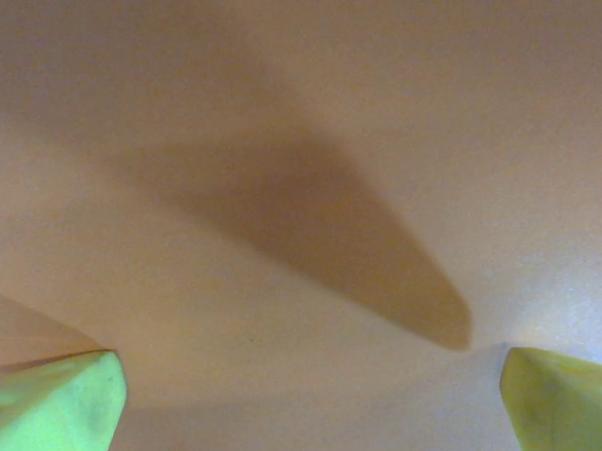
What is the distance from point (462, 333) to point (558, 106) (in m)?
0.053

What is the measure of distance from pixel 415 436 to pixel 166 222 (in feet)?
0.285

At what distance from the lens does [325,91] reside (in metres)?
0.070

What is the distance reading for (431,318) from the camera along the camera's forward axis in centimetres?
9.2

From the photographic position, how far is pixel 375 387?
0.101 metres

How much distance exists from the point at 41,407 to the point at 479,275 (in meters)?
0.087

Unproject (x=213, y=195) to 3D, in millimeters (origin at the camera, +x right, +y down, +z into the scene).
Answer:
(-17, -6, 78)

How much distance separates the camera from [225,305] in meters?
0.089

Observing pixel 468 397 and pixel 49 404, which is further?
pixel 468 397

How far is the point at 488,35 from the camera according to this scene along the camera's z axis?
0.066 meters

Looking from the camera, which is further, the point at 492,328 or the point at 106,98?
the point at 492,328

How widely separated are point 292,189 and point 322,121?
0.014 meters

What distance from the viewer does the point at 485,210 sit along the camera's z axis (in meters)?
0.080

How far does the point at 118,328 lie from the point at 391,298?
6.2 centimetres

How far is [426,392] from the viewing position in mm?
102

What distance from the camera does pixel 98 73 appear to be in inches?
2.67

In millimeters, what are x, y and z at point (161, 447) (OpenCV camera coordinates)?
(-38, 60, 109)

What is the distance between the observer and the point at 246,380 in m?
0.099

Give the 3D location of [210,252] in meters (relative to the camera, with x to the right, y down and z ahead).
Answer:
(-0.019, 0.005, 0.083)

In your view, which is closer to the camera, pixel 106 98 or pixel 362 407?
pixel 106 98

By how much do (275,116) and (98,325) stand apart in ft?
0.202
